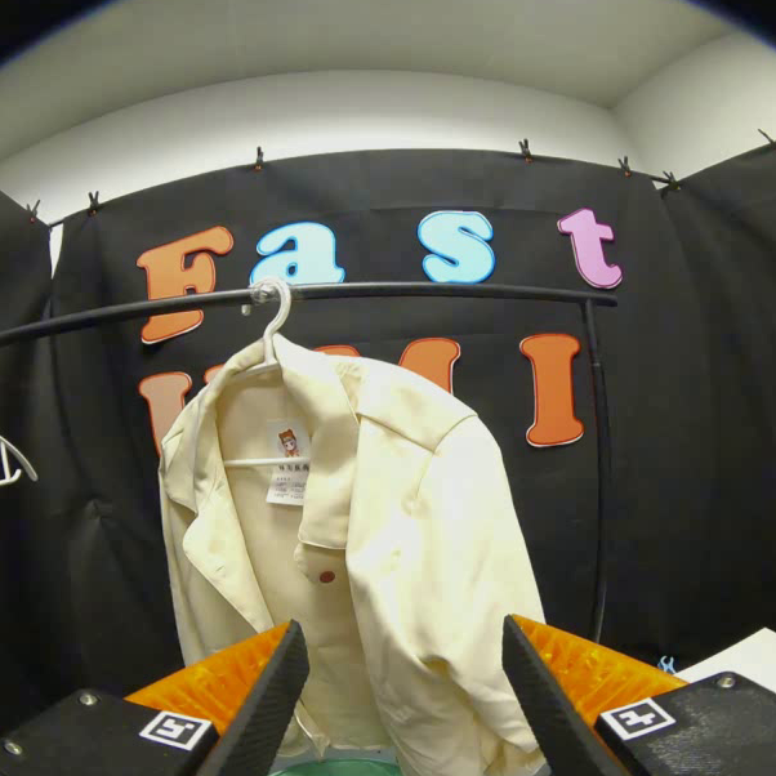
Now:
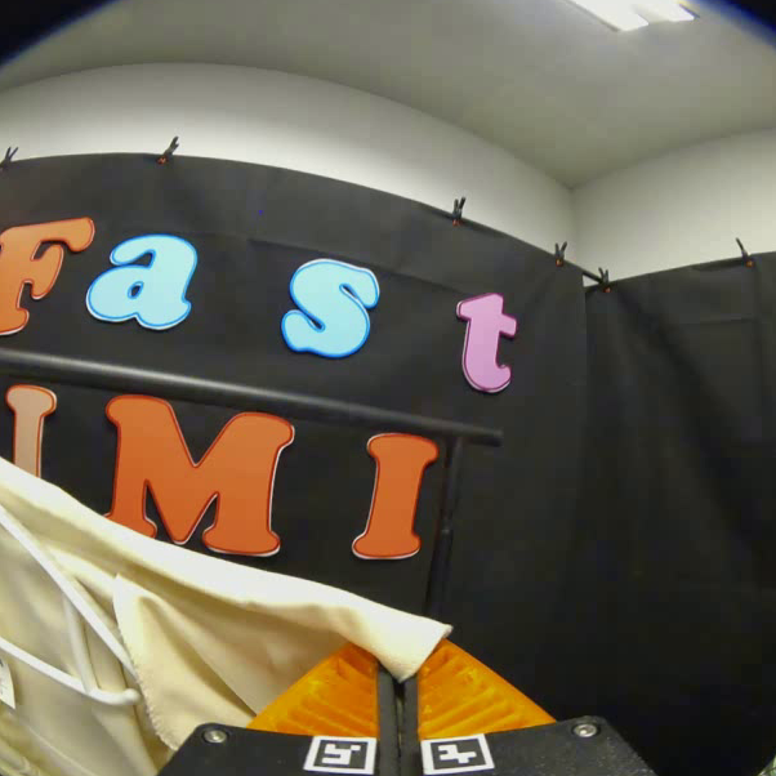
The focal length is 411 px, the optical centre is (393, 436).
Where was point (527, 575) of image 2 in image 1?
[681, 448]
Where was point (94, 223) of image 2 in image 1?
[228, 229]
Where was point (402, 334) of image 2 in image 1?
[522, 255]
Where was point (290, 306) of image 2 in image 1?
[425, 252]
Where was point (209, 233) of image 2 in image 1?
[334, 213]
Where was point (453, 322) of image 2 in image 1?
[559, 238]
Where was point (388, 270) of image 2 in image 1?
[491, 208]
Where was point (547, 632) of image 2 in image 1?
[708, 504]
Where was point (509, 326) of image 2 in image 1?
[606, 232]
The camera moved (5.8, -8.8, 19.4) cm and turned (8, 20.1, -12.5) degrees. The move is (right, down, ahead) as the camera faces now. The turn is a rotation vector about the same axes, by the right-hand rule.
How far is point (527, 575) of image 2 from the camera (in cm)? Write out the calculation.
Match in image 1: (681, 448)
Lens distortion: too large to triangulate
Depth by eye: about 101.6 cm
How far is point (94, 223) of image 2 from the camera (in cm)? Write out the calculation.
Match in image 1: (228, 229)
Lens distortion: too large to triangulate
Depth by eye: about 61.2 cm
